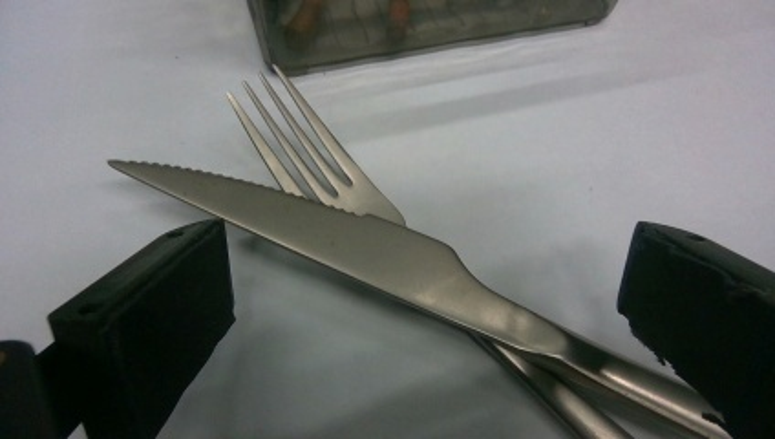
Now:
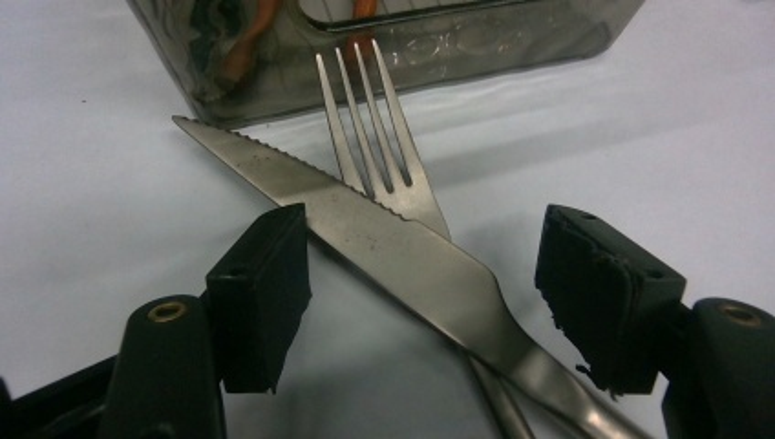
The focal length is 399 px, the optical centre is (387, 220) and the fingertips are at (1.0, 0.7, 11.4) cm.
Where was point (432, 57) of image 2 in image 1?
[456, 19]
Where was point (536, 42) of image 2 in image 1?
[544, 8]
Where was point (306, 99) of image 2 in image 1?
[358, 52]
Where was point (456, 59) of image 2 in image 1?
[476, 21]
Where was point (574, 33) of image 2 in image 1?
[575, 1]
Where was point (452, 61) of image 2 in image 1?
[473, 22]
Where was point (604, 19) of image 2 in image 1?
out of view
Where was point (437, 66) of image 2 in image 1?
[461, 27]
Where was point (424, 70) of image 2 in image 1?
[451, 30]
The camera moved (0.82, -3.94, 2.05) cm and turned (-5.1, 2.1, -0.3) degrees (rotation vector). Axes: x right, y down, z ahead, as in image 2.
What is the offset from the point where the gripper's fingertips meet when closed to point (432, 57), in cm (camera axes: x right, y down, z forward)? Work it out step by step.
Same point in image 1: (456, 19)
Lens distortion: small
Corrected for the turn = (456, 19) rotated by (5.1, -2.1, 0.3) degrees = (445, -26)
Shift in y = -26 - 57 = -83 px
Pixels from centre = -26 - 220 = -246 px
Depth = (focal length · move down - pixels from centre · move ahead) / shift = (399 · (-3.94) - (-246) · 2.05) / (-83) = (-1572.06 - (-504.3)) / (-83) = -1067.76 / (-83) = 12.9 cm
Right of the camera = (x - centre x) · depth / focal length = (432 - 387) · 12.9 / 399 = 1.5 cm
Down from the camera = (y - centre y) · depth / focal length = (57 - 220) · 12.9 / 399 = -5.3 cm
Offset = (right, down, depth) - fingertips = (1.5, -5.3, 12.9) - (1.0, 0.7, 11.4) = (0.5, -6.0, 1.5) cm
If I closed now, would that point be between the fingertips? no
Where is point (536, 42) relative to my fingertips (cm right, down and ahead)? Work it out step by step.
Same point in image 1: (544, 8)
Lens distortion: small
Corrected for the turn = (544, 8) rotated by (5.1, -2.1, 0.3) degrees = (536, -36)
Shift in y = -36 - 42 = -78 px
Pixels from centre = -36 - 220 = -256 px
Depth = (focal length · move down - pixels from centre · move ahead) / shift = (399 · (-3.94) - (-256) · 2.05) / (-78) = (-1572.06 - (-524.8)) / (-78) = -1047.26 / (-78) = 13.4 cm
Right of the camera = (x - centre x) · depth / focal length = (536 - 387) · 13.4 / 399 = 5.0 cm
Down from the camera = (y - centre y) · depth / focal length = (42 - 220) · 13.4 / 399 = -6.0 cm
Offset = (right, down, depth) - fingertips = (5.0, -6.0, 13.4) - (1.0, 0.7, 11.4) = (4.0, -6.7, 2.0) cm
If I closed now, would that point be between the fingertips? no
